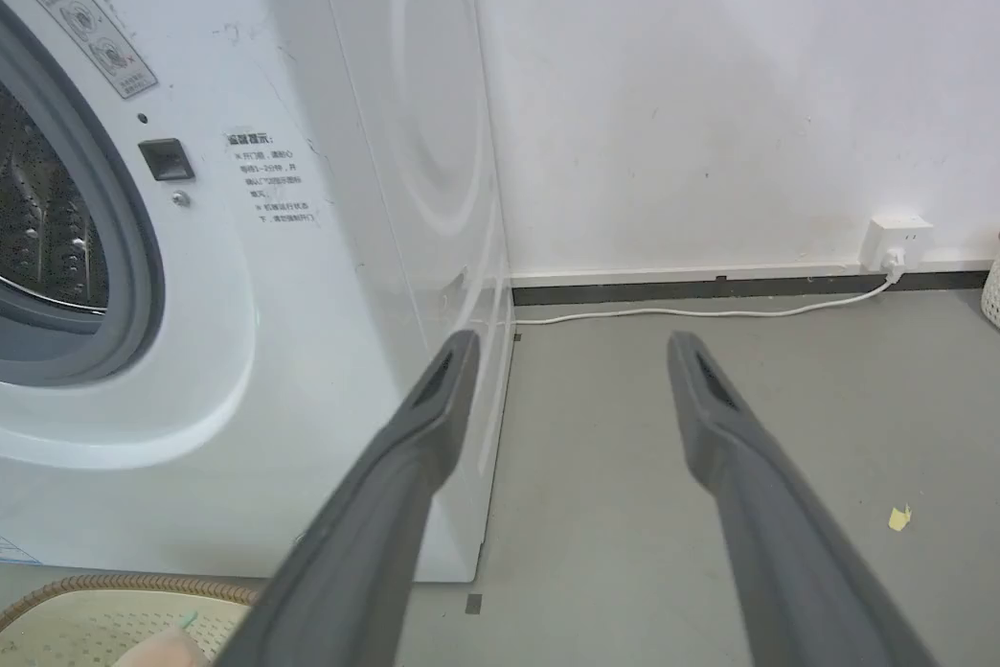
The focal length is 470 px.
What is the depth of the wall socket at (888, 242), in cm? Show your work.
Real size ≈ 11.2 cm
Endpoints: (863, 244), (931, 241)
Size in pixels = √((931 − 863)² + (244 − 241)²) = 68 px
Depth = focal length × real size / size in pixels = 470 × 11.2 / 68 = 77.4 cm
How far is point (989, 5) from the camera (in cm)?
61.5
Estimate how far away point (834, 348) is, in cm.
77.3
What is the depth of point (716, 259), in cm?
84.6
